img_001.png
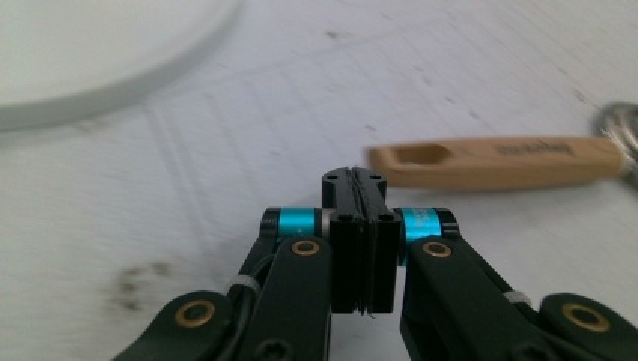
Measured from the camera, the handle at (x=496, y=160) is 5 inches away.
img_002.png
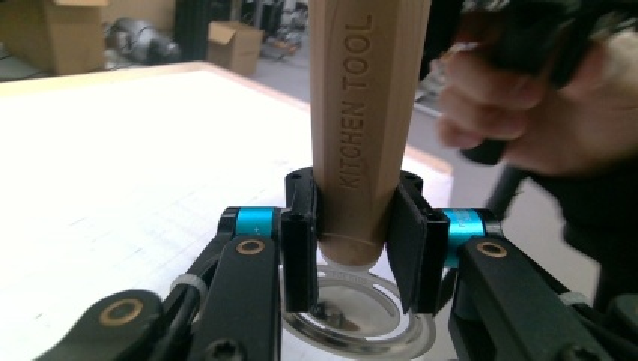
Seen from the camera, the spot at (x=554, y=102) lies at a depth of 8 inches.
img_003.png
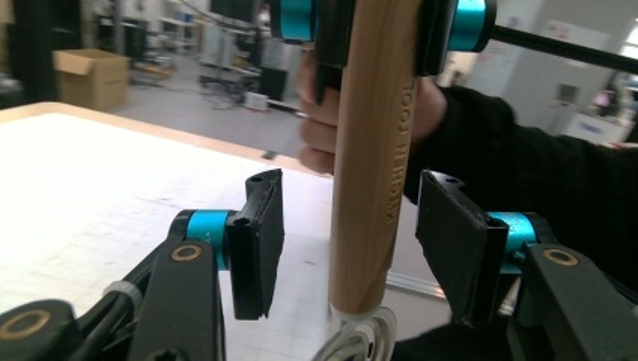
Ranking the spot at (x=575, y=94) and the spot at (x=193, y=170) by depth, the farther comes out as the spot at (x=575, y=94).
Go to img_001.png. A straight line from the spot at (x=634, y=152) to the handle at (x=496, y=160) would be 4 inches long.
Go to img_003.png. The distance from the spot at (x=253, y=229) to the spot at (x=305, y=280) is 10 inches.
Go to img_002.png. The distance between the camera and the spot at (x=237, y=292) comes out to 2 inches.
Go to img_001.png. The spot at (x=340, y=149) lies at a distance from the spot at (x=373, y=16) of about 4 inches.
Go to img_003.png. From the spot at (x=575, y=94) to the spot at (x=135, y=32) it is 181 inches.
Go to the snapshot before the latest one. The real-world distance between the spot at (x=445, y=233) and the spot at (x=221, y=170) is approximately 13 inches.
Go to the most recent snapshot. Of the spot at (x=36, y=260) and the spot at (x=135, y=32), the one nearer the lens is the spot at (x=36, y=260).
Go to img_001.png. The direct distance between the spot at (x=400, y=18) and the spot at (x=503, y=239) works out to 6 inches.
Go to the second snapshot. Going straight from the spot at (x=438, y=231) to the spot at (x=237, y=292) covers 2 inches.
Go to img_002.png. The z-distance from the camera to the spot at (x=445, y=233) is 3 inches.
